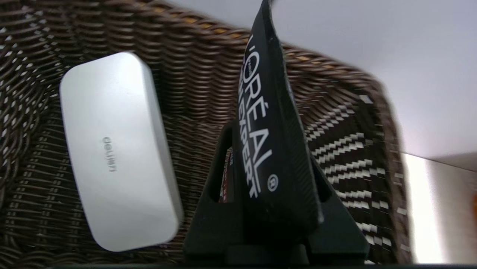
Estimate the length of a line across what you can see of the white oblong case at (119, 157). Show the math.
True span ≈ 12.9 cm
Edges: (97, 59), (141, 247)
Span in the image = √((141 − 97)² + (247 − 59)²) = 193 px
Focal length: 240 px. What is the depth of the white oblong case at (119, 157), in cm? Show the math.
Depth = focal length × true span ÷ span in the image = 240 × 12.9 ÷ 193 = 16.0 cm
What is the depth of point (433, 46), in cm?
16.1
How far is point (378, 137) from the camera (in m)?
0.175
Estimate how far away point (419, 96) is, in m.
0.210
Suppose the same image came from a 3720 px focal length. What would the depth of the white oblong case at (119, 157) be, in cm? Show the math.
Depth = focal length × true span ÷ span in the image = 3720 × 12.9 ÷ 193 = 248.6 cm
